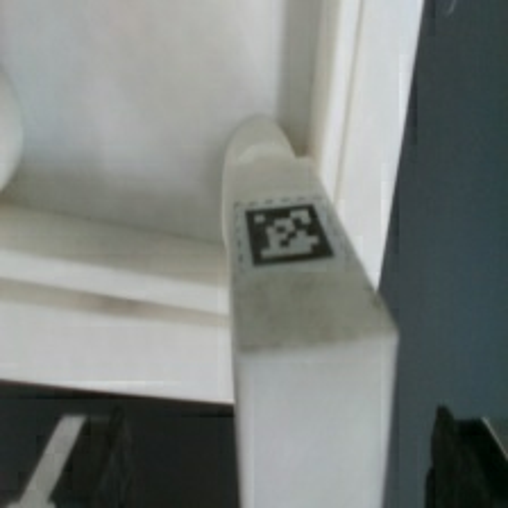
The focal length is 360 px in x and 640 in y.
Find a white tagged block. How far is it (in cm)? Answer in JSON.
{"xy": [316, 345], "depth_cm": 6.7}
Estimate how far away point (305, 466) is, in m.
0.071
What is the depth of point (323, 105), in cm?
13.4
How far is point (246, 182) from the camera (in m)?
0.114
